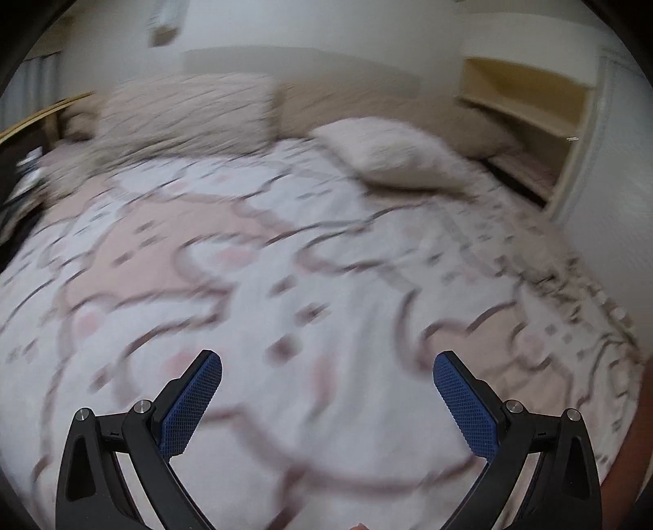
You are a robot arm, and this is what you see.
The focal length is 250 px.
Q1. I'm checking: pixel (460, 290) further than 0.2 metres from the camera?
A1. Yes

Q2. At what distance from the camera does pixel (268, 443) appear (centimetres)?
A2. I'd say 16.3 centimetres.

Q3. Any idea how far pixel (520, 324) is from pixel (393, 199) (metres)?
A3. Looks like 0.359 metres.

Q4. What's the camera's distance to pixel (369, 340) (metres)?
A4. It's about 0.252 metres away.

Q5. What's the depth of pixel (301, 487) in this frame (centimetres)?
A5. About 13.9 centimetres from the camera.

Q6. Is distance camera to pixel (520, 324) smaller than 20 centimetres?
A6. No

